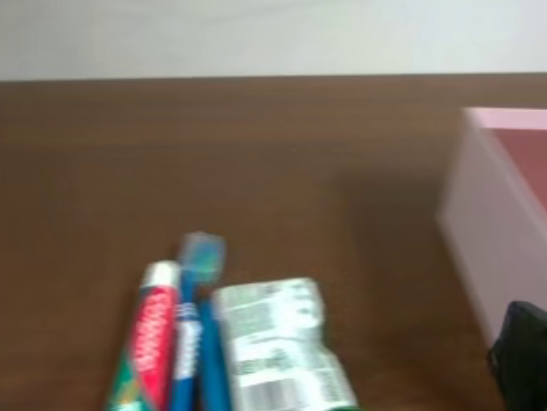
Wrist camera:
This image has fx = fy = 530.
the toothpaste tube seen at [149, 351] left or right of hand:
left
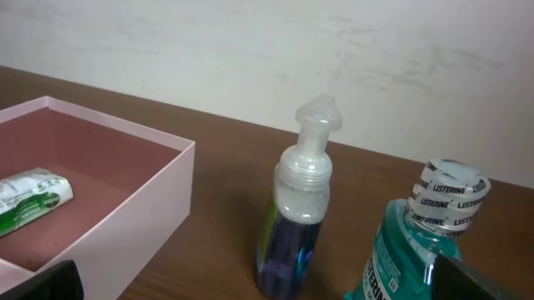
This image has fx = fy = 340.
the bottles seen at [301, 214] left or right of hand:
right
